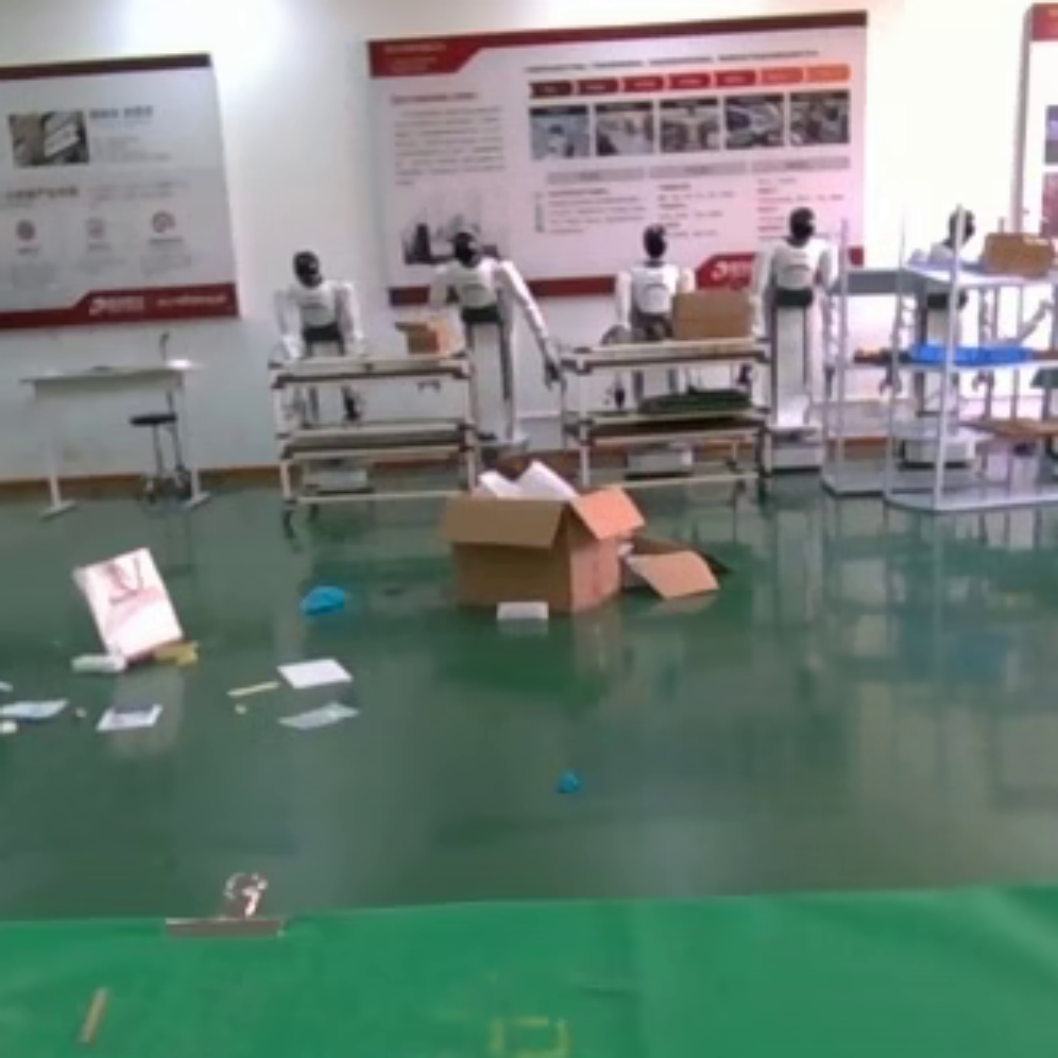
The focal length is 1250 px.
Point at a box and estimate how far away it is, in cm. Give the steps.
Position in the image: (517, 549)
Edge pixels: (454, 555), (617, 548)
Apparent size = √((617 − 454)² + (555 − 548)²) = 163 px
Physical size ≈ 57.0 cm
Distance = focal length × physical size ÷ apparent size = 1250 × 57.0 ÷ 163 = 437.1 cm
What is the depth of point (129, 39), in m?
5.956
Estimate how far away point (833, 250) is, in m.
6.476
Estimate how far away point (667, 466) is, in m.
6.710
